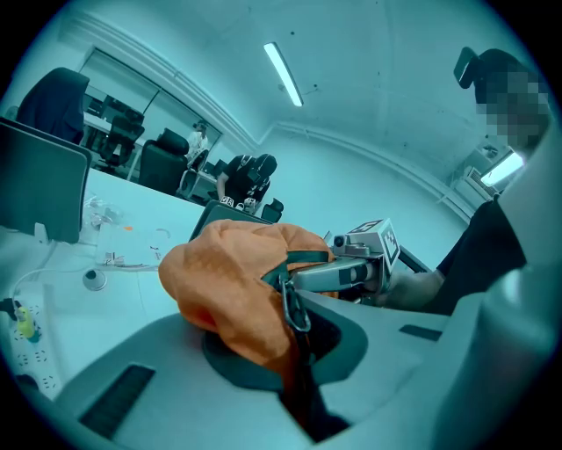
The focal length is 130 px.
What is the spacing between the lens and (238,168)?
1.082 metres

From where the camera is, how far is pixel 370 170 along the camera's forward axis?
205.2 cm

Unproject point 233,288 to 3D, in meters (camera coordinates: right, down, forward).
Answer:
(-0.029, 0.039, 0.074)

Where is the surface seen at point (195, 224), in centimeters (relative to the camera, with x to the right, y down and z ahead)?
(-50.1, -0.5, 70.1)

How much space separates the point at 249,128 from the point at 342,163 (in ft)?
7.307

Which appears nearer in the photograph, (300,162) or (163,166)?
(163,166)

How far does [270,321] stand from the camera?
6.9cm

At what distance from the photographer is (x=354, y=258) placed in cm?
16.5

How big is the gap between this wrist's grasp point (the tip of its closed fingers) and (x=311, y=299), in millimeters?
33

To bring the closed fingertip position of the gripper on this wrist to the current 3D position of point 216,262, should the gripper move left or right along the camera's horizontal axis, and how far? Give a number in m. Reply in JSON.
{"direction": "left", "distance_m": 0.051}

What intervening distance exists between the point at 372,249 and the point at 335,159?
2.701 metres

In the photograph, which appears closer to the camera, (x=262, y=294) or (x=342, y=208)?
(x=262, y=294)

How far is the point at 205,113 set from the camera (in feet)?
6.954

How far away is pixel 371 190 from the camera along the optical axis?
2000 mm

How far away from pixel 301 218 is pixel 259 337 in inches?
92.70

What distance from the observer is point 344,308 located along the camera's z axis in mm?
62

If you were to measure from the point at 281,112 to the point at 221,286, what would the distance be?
3.873 m

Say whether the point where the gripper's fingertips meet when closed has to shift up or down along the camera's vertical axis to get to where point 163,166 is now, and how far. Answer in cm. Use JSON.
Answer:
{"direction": "up", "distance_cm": 58.3}

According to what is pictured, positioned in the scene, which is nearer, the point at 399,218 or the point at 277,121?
the point at 399,218

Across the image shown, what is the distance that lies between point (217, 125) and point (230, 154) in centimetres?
79.2

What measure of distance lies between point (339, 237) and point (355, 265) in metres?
0.078

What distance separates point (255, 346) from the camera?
0.199ft

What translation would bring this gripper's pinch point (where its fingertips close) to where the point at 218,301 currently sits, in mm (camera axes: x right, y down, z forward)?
(-43, -11, -45)

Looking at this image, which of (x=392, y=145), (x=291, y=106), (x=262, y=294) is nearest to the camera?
(x=262, y=294)

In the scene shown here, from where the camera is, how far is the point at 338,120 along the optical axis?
2.148 meters

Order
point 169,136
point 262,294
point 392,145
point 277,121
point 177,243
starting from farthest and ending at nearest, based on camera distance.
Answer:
point 277,121 → point 392,145 → point 169,136 → point 177,243 → point 262,294

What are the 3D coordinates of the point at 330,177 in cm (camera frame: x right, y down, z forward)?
(92.6, -88.5, 231.0)
